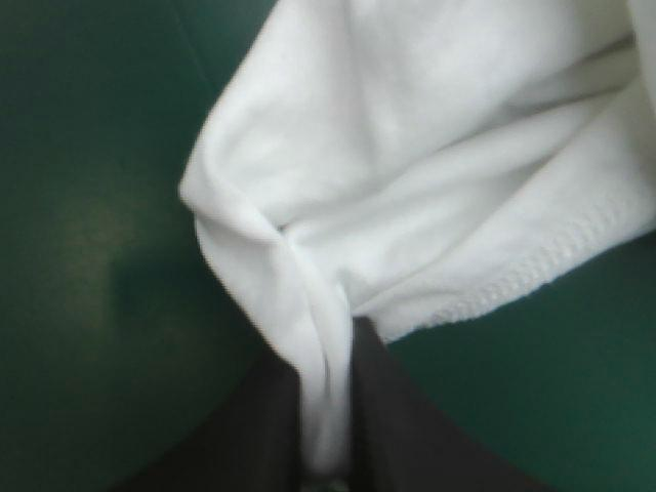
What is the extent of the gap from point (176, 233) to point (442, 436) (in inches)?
2.71

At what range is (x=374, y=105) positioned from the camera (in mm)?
99

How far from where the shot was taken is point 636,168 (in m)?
0.101

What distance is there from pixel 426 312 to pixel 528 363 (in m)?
0.030

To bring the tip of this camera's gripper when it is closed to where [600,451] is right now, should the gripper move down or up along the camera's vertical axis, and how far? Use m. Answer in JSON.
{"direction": "down", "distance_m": 0.025}

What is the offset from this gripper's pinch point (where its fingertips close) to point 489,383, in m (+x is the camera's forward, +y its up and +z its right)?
(0.000, -0.007, 0.037)

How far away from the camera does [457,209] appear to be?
10.6 centimetres

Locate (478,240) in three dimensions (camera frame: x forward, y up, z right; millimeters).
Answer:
(104, -4, 31)

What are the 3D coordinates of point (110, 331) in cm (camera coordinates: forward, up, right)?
(11.7, -2.5, -4.9)

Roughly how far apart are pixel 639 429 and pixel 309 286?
8.9 cm

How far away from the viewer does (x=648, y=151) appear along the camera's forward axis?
0.100m

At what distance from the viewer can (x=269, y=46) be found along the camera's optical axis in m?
0.097

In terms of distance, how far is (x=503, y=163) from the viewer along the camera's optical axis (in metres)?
0.102

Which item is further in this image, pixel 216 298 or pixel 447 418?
pixel 216 298

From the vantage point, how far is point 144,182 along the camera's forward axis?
108 mm

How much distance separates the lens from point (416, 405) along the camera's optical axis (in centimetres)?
8.0

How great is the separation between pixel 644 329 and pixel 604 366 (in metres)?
0.012

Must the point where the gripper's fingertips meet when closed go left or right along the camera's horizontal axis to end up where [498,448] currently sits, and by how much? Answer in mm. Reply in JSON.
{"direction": "right", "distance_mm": 41}

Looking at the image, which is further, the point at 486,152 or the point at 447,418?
the point at 486,152

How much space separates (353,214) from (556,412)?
0.230 ft

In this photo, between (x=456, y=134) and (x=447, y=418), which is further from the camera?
(x=456, y=134)

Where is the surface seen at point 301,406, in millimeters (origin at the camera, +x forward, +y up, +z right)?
(98, -36, -4)

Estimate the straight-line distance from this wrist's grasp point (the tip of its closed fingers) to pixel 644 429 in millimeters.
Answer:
78

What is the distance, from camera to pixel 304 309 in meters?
0.102

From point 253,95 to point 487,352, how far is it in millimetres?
78
